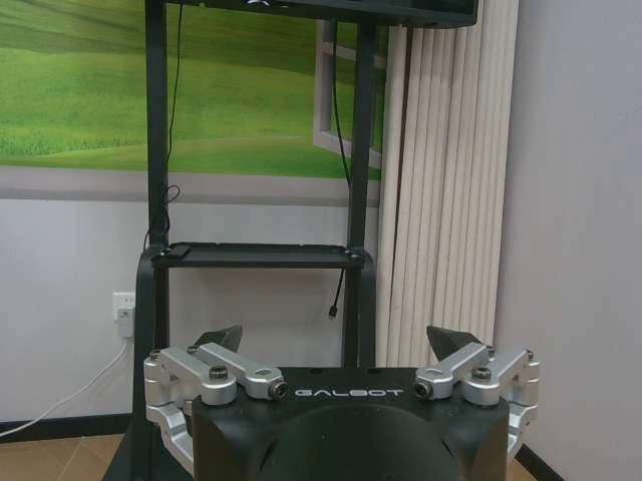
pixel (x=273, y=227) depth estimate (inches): 45.8
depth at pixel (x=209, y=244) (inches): 43.0
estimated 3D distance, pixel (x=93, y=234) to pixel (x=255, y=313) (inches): 19.7
